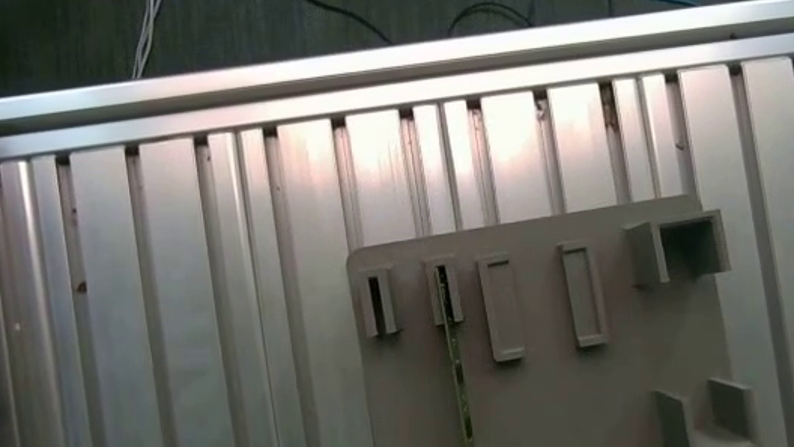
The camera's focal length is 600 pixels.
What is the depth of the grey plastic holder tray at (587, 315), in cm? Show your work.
Real size ≈ 20.0 cm
Opposite edges: (375, 442), (729, 380)
Apparent size = √((729 - 375)² + (442 - 380)²) = 359 px
Distance = focal length · real size / apparent size = 600 · 20.0 / 359 = 33.4 cm
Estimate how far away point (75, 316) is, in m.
0.34
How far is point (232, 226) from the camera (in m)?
0.34
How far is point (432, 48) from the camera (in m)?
0.35
